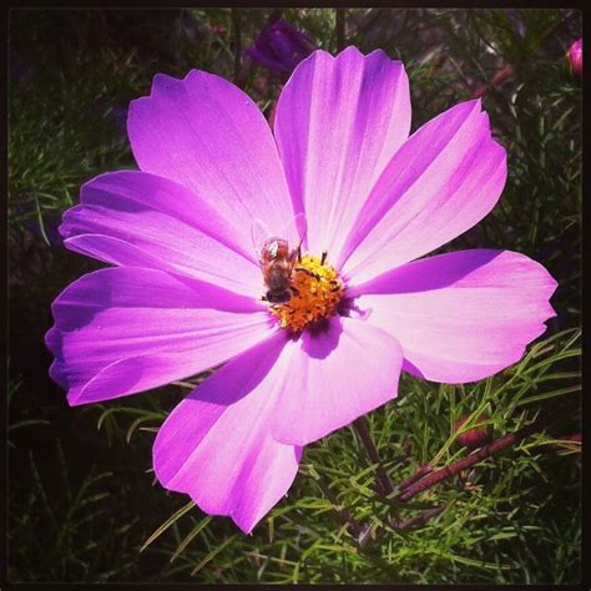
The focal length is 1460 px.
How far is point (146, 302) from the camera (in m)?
0.23
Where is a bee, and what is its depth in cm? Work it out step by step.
Location: (276, 263)
Edge pixels: (259, 220), (286, 301)
Span in the image = √((286 - 259)² + (301 - 220)²) = 85 px
Real span ≈ 1.4 cm
Distance = focal length · real span / span in the image = 1460 · 1.4 / 85 = 24.0 cm
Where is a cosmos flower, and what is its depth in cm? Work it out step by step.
Location: (331, 283)
Edge pixels: (57, 380), (503, 163)
Span in the image = √((503 - 57)² + (380 - 163)²) = 496 px
Real span ≈ 7.9 cm
Distance = focal length · real span / span in the image = 1460 · 7.9 / 496 = 23.3 cm
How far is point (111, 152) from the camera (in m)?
0.28
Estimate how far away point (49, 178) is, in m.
0.28
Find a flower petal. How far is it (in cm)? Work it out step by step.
Location: (144, 332)
Edge pixels: (49, 344), (266, 314)
Span in the image = √((266 - 49)² + (344 - 314)²) = 219 px
Real span ≈ 3.5 cm
Distance = focal length · real span / span in the image = 1460 · 3.5 / 219 = 23.3 cm
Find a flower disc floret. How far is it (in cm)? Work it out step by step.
Location: (309, 294)
Edge pixels: (288, 329), (328, 266)
Span in the image = √((328 - 288)² + (329 - 266)²) = 75 px
Real span ≈ 1.2 cm
Distance = focal length · real span / span in the image = 1460 · 1.2 / 75 = 23.4 cm
